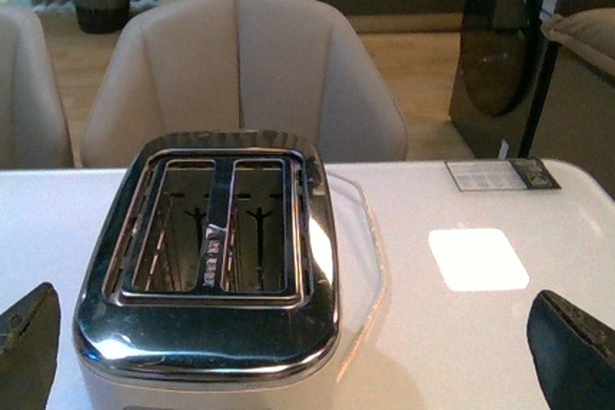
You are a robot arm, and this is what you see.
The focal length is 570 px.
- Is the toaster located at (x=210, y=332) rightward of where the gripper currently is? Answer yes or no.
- no
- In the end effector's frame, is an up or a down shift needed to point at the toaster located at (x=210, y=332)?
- down
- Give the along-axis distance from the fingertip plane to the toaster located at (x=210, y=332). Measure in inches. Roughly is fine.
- 6 in
